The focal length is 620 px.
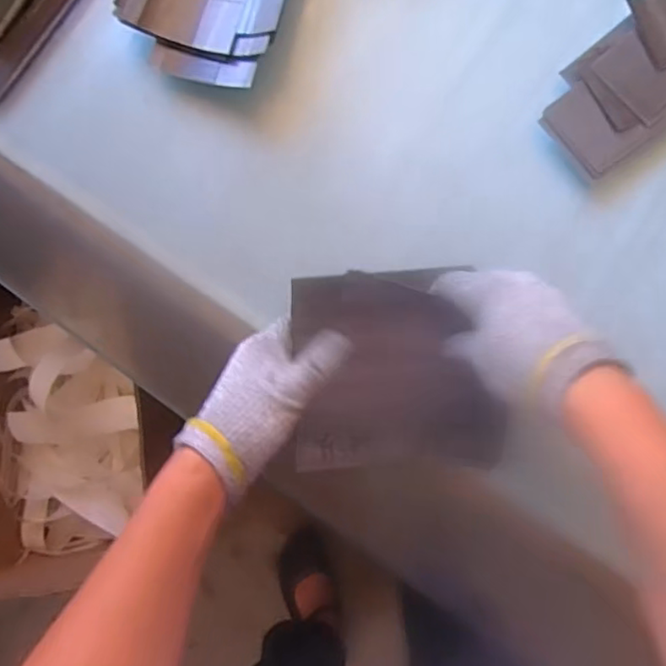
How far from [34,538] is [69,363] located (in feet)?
0.965

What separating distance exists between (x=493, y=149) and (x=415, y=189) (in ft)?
0.241

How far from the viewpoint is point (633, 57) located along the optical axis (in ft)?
1.708

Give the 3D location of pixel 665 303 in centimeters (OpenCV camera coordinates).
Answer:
(27.0, -2.5, 50.7)

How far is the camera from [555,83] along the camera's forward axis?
0.515 meters

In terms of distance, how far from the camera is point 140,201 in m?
0.516

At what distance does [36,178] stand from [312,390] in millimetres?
314

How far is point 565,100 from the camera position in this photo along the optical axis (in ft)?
1.679

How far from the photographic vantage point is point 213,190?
517mm

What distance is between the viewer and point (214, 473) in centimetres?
37.7

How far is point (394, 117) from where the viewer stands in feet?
1.703

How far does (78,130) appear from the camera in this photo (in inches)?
20.77

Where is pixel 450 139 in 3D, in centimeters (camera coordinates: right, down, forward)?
(9.9, -16.4, 51.2)

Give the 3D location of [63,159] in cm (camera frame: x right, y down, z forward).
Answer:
(-23.5, -15.2, 52.2)

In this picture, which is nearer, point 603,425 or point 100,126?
point 603,425

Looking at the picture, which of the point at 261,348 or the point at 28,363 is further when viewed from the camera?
the point at 28,363

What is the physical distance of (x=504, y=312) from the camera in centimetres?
37.7

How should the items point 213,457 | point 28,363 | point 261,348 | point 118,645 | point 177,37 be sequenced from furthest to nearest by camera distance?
1. point 28,363
2. point 177,37
3. point 261,348
4. point 213,457
5. point 118,645

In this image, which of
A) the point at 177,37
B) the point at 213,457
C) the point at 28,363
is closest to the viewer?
the point at 213,457

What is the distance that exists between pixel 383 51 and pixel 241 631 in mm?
1146

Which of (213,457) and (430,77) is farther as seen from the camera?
(430,77)

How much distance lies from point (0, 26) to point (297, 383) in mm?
433

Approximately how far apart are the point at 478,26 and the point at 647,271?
0.837ft
